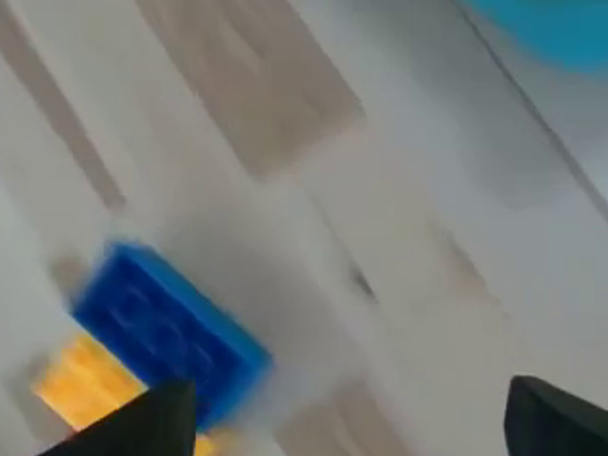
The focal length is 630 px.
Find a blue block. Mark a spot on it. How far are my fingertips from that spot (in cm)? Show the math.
Where the fingertips would meet: pixel (355, 404), depth ≈ 10.9 cm
Blue block: pixel (175, 340), depth ≈ 20.6 cm
Forward = object depth - fingertip depth = 20.6 - 10.9 = 9.7 cm
Right of the fingertips ≈ -5.0 cm
Down from the fingertips ≈ -0.5 cm
Distance = √(forward² + right² + down²) = √(9.7² + (-5.0)² + (-0.5)²) = 10.9 cm
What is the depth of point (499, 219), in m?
0.197
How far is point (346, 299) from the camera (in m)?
0.211
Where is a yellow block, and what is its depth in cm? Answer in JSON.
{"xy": [89, 384], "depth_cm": 21.4}
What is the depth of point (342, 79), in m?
0.209
